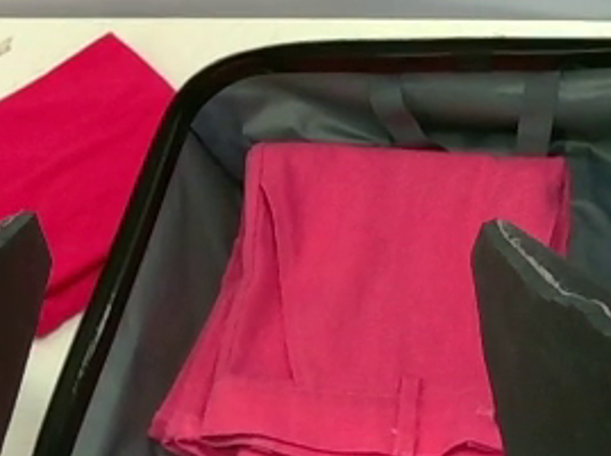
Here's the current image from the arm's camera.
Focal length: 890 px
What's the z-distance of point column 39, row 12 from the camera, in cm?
92.9 cm
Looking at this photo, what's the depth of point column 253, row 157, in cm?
64.2 cm
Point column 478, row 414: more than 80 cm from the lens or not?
no
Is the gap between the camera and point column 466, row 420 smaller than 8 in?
no
